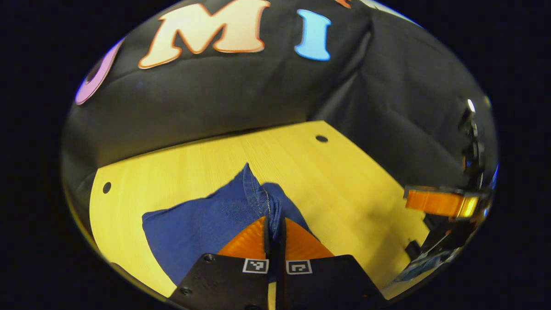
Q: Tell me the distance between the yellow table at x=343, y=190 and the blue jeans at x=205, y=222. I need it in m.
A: 0.349
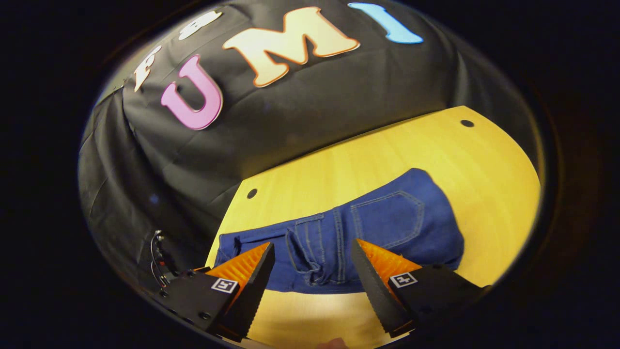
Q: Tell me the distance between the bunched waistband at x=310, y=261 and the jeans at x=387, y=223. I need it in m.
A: 0.166
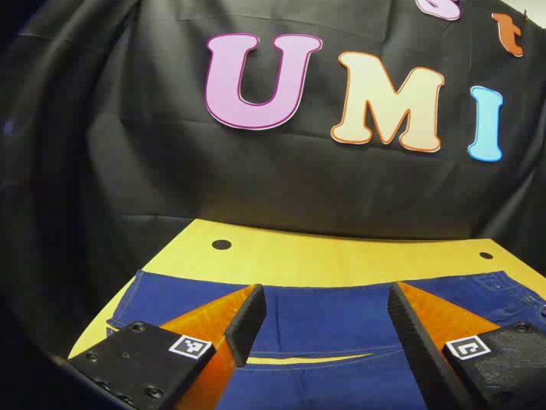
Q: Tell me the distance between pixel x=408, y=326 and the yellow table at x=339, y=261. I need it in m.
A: 0.497
